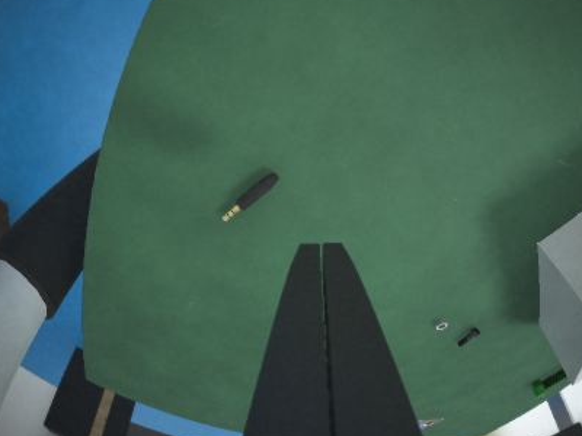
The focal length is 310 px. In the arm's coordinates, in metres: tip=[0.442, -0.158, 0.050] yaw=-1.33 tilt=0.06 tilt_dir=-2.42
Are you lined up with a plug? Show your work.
Plug: pixel (252, 195)
Where the gripper would land: (314, 185)
Offset right in the image ≈ -0.032 m
Offset up in the image ≈ 0.000 m
Image right, in the arm's axes = (cos(yaw), sin(yaw)) = (cos(-1.33), sin(-1.33)) = (0.238, -0.971)
Image up, in the arm's axes = (-sin(yaw), cos(yaw)) = (0.971, 0.238)
Move = offset right × image right + offset up × image up = -0.032 × (0.238, -0.971) + 0.000 × (0.971, 0.238) = (-0.008, 0.031) m
New position = tip + move = (0.442, -0.158) + (-0.008, 0.031) = (0.434, -0.127) m
Length of the move = √((-0.008)² + 0.031²) = 0.032 m
Lined up (within 0.02 m)? 0.032 ≥ 0.02, so no
